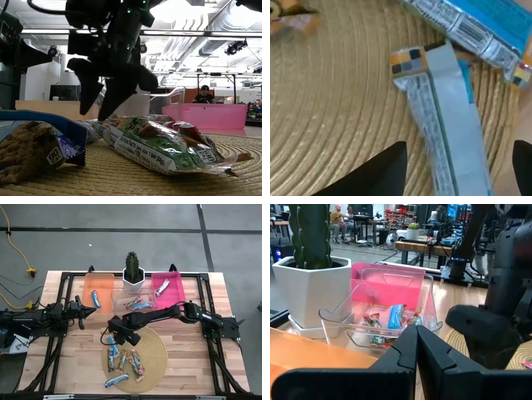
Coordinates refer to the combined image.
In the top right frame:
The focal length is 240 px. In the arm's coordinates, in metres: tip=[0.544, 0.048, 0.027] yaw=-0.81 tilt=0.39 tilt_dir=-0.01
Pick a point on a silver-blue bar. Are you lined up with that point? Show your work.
Silver-blue bar: pixel (448, 133)
Where the gripper would land: (458, 147)
Offset right in the picture ≈ -0.005 m
Offset up in the picture ≈ 0.006 m
Picture right, in the arm's axes = (cos(yaw), sin(yaw)) = (cos(-0.81), sin(-0.81)) = (0.689, -0.724)
Picture up, in the arm's axes = (-sin(yaw), cos(yaw)) = (0.724, 0.689)
Move = offset right × picture right + offset up × picture up = -0.005 × (0.689, -0.724) + 0.006 × (0.724, 0.689) = (0.001, 0.008) m
Goal = tip + move = (0.544, 0.048) + (0.001, 0.008) = (0.545, 0.056) m
Length of the move = √(0.001² + 0.008²) = 0.008 m
Lined up (within 0.02 m)? 0.008 < 0.02, so yes
